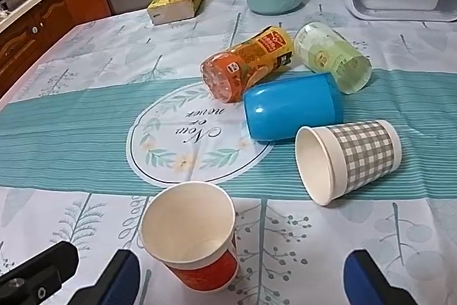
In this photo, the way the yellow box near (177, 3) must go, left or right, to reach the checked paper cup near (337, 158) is right.
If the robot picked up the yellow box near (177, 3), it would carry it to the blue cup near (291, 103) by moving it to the right in the frame.
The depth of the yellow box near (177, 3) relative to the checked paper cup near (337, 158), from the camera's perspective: farther.
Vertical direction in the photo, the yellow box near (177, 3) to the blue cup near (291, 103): down.
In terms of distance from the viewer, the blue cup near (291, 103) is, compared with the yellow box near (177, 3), closer.
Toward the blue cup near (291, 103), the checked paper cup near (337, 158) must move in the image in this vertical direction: up.
